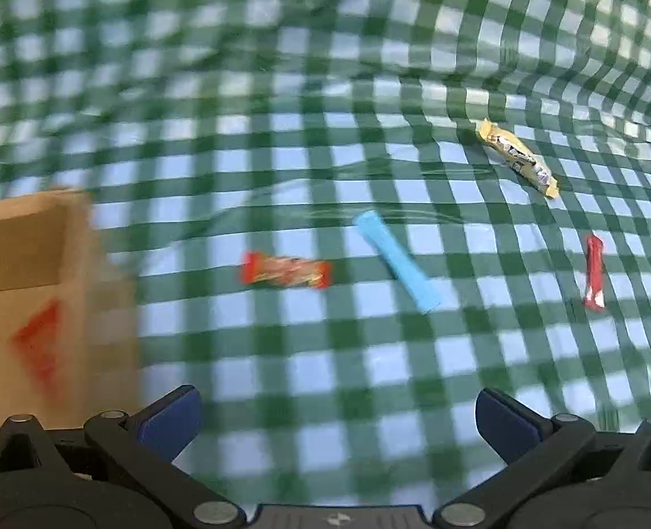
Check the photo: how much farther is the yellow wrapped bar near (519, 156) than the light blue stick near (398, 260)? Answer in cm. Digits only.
5.6

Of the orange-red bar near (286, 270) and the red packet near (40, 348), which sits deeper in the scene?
orange-red bar

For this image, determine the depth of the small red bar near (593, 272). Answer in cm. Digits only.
38.1

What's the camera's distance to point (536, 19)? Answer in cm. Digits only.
43.2

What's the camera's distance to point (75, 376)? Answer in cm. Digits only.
17.8

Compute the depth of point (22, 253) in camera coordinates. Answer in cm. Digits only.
24.9

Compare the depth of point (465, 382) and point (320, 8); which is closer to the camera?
point (465, 382)

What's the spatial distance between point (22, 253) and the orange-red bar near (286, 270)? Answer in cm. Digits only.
21.6

